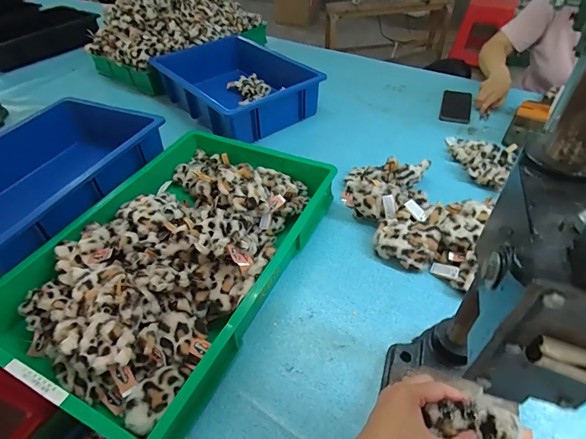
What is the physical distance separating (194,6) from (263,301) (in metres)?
0.999

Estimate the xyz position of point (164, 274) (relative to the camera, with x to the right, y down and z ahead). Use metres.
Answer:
(-0.182, 0.078, 0.518)

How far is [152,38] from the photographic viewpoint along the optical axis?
3.480ft

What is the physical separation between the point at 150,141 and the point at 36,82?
72.6cm

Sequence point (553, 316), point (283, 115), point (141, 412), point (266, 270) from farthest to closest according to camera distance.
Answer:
1. point (283, 115)
2. point (266, 270)
3. point (141, 412)
4. point (553, 316)

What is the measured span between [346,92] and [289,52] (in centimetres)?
35.0

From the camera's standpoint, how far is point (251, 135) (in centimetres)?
90.5

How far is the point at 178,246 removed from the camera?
58.6 centimetres

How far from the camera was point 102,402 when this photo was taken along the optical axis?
1.574 feet

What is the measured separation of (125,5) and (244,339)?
1028mm

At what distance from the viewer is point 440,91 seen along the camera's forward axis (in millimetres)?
1093

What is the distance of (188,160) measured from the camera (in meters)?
0.820

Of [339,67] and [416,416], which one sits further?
[339,67]

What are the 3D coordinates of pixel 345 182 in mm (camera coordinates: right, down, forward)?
(113, -80, 790)

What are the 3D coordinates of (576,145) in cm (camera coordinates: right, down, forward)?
(21.0, -5.5, 27.1)

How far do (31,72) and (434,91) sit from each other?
4.293 feet

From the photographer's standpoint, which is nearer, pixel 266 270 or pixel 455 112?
pixel 266 270

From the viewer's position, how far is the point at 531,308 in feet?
0.694

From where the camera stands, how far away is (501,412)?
1.201ft

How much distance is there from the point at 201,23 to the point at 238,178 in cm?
72.4

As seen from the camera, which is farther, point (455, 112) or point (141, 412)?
point (455, 112)

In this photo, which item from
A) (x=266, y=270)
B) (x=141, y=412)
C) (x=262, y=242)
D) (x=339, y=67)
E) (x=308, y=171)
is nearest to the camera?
(x=141, y=412)

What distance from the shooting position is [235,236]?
22.33 inches
